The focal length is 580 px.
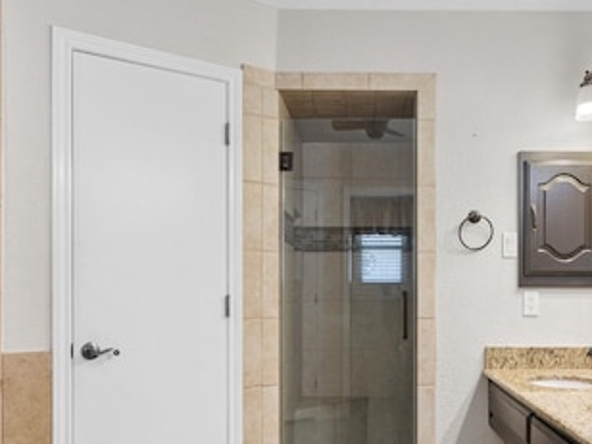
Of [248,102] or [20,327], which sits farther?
[248,102]

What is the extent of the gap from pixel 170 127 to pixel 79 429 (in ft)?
4.21

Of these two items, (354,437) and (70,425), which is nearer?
(70,425)

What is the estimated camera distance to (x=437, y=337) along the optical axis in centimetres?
261

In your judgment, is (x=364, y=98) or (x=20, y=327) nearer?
(x=20, y=327)

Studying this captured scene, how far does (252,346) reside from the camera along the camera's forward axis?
263cm

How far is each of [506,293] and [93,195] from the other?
72.2 inches

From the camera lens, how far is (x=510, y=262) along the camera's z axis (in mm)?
2593

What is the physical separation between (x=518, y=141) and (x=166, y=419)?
202cm

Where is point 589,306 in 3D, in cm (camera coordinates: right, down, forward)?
(139, 40, 253)

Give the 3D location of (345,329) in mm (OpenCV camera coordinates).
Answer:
(266, 567, 2946)

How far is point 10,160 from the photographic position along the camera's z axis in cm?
238

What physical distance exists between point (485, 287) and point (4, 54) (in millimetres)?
2163

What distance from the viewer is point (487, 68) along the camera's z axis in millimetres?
2732

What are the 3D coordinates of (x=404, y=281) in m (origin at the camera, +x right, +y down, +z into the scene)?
(0.56, 0.31, 2.86)

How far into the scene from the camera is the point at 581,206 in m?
2.56

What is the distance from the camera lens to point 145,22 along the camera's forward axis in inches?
104

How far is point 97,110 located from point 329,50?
107cm

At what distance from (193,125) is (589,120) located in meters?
1.79

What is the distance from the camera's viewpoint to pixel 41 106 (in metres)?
2.43

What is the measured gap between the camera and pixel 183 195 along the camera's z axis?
102 inches
